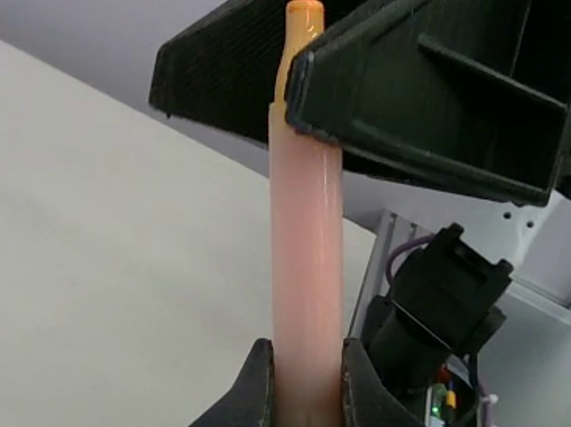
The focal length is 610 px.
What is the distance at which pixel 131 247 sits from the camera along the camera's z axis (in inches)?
21.64

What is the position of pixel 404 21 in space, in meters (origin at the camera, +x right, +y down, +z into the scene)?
(0.022, -0.035, 0.115)

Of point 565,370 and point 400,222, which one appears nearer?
point 565,370

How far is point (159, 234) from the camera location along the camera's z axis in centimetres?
58.0

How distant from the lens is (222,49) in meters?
0.135

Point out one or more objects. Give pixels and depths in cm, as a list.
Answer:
- pale salmon-orange pen (305, 243): 11.6 cm

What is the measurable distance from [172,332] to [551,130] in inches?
15.40

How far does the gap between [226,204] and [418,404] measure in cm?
29.2

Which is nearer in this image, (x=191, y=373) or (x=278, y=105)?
(x=278, y=105)

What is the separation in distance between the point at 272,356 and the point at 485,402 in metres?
0.488

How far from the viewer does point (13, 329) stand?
429 mm

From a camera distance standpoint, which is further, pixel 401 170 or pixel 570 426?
pixel 570 426

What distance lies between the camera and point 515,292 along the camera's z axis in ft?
2.525

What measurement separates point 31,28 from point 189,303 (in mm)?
493

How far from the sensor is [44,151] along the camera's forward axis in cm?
61.4

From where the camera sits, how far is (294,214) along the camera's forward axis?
11.6 cm

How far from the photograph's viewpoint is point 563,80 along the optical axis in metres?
0.145

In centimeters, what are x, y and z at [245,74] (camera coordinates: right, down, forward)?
(-0.9, -3.1, 14.1)
